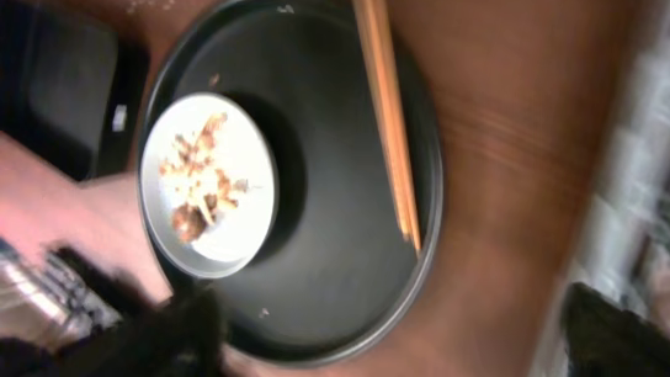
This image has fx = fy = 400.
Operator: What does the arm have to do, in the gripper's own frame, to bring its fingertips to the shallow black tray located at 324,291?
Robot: 0.064 meters to the left; 0.202 meters down; 0.216 meters forward
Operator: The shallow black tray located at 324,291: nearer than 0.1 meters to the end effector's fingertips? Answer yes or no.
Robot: no
